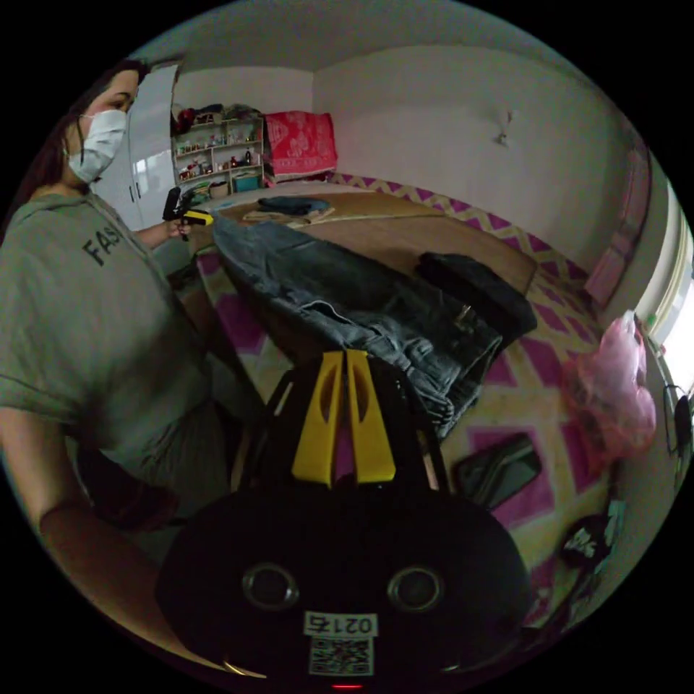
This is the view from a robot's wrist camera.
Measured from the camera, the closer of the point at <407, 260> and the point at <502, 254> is the point at <407, 260>.
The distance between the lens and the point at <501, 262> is 38.3 inches.
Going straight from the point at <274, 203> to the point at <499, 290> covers 45.4 inches.
